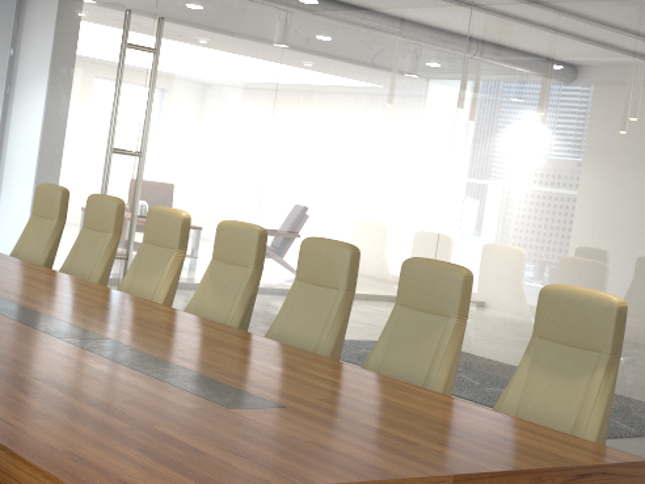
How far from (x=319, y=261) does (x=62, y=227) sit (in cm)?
297

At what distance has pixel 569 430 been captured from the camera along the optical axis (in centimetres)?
512

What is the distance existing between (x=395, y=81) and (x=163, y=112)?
9.90 feet

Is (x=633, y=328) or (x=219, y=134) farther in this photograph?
(x=219, y=134)

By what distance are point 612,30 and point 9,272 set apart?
13.1 ft

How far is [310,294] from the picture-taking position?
645 centimetres

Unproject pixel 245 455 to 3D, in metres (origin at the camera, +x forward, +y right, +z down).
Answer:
(3.38, -0.22, 0.62)

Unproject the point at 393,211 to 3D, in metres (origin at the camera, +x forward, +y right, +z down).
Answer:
(8.52, 0.51, -0.22)

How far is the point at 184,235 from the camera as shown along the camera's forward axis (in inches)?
294

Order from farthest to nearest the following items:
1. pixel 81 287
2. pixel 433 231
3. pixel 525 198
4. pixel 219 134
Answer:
pixel 219 134, pixel 433 231, pixel 525 198, pixel 81 287

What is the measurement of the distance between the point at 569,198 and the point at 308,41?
2889 mm

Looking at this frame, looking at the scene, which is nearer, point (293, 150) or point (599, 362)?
point (599, 362)

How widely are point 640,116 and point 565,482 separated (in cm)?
366

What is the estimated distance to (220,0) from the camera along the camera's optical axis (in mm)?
10285

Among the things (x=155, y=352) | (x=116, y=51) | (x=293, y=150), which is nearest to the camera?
(x=155, y=352)

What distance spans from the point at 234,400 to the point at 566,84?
4.12 meters

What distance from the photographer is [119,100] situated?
11426 mm

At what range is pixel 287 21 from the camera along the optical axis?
9574mm

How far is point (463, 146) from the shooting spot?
26.5 feet

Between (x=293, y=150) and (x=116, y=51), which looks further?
(x=116, y=51)

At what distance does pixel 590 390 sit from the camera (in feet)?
16.8

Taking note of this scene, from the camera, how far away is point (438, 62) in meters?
8.30

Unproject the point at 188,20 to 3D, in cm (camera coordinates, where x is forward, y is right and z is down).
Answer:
(1064, -124, -205)
